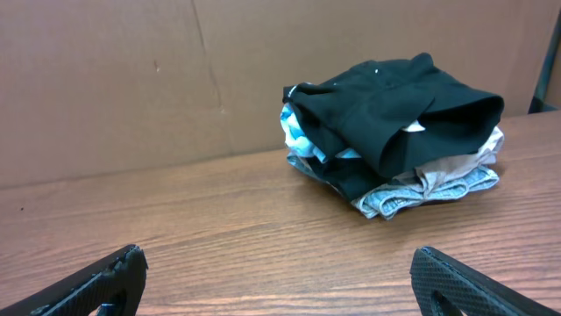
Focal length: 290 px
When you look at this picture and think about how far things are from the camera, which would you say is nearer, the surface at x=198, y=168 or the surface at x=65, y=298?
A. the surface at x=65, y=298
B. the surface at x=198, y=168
A. the surface at x=65, y=298
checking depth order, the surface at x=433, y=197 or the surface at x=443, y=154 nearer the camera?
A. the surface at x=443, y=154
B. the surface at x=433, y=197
A. the surface at x=443, y=154
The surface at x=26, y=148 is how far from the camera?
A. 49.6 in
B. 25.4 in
B. 25.4 in
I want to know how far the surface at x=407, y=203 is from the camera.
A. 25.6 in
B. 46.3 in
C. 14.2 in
C. 14.2 in
